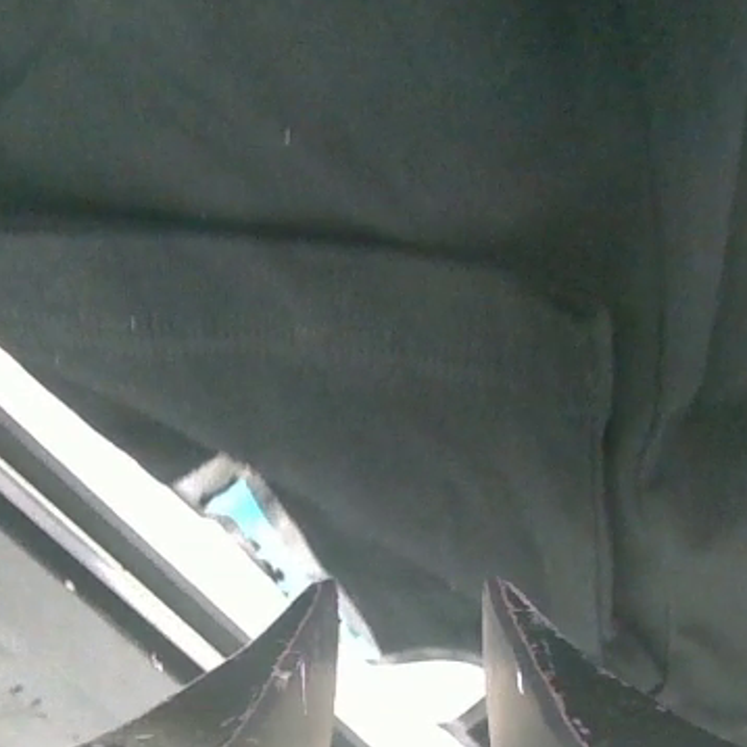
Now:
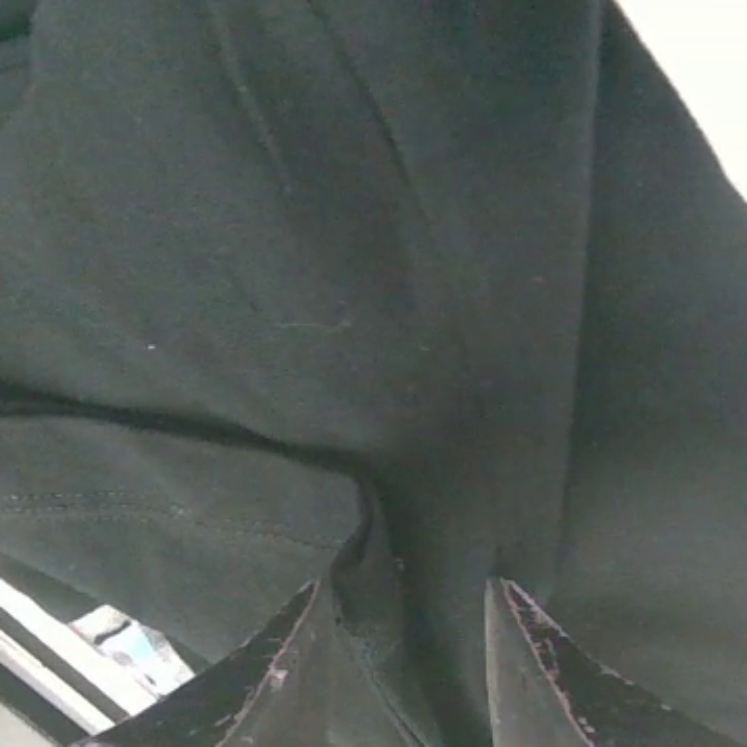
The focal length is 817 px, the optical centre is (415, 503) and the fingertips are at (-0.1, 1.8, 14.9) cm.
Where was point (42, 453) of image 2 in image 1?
[164, 274]
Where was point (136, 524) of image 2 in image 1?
[254, 355]
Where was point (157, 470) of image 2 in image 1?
[282, 288]
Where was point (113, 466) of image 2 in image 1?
[236, 287]
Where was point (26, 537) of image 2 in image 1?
[140, 373]
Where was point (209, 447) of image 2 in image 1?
[340, 256]
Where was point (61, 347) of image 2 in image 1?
[188, 150]
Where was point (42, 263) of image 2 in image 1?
[179, 46]
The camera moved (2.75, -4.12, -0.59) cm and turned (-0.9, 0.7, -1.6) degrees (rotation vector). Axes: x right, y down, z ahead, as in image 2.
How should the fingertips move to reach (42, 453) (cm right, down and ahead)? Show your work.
Match in image 1: (164, 274)
Lens distortion: small
Corrected for the turn = (164, 274) rotated by (0.9, -0.7, 1.6) degrees = (159, 252)
Shift in y = 252 - 453 = -201 px
Pixels from centre = 252 - 503 = -251 px
Depth = (focal length · move down - pixels from centre · move ahead) / shift = (817 · (-4.12) - (-251) · (-0.59)) / (-201) = (-3366.04 - 148.09) / (-201) = -3514.13 / (-201) = 17.5 cm
Right of the camera = (x - centre x) · depth / focal length = (42 - 415) · 17.5 / 817 = -8.0 cm
Down from the camera = (y - centre y) · depth / focal length = (453 - 503) · 17.5 / 817 = -1.1 cm
Offset = (right, down, depth) - fingertips = (-8.0, -1.1, 17.5) - (-0.1, 1.8, 14.9) = (-7.9, -2.9, 2.6) cm
Between the fingers? no
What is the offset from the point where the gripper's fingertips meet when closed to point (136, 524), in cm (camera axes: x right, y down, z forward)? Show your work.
Match in image 1: (254, 355)
Lens distortion: small
Corrected for the turn = (254, 355) rotated by (0.9, -0.7, 1.6) degrees = (248, 337)
Shift in y = 337 - 524 = -187 px
Pixels from centre = 337 - 503 = -166 px
Depth = (focal length · move down - pixels from centre · move ahead) / shift = (817 · (-4.12) - (-166) · (-0.59)) / (-187) = (-3366.04 - 97.94) / (-187) = -3463.98 / (-187) = 18.5 cm
Right of the camera = (x - centre x) · depth / focal length = (136 - 415) · 18.5 / 817 = -6.3 cm
Down from the camera = (y - centre y) · depth / focal length = (524 - 503) · 18.5 / 817 = 0.5 cm
Offset = (right, down, depth) - fingertips = (-6.3, 0.5, 18.5) - (-0.1, 1.8, 14.9) = (-6.2, -1.3, 3.6) cm
Between the fingers? no
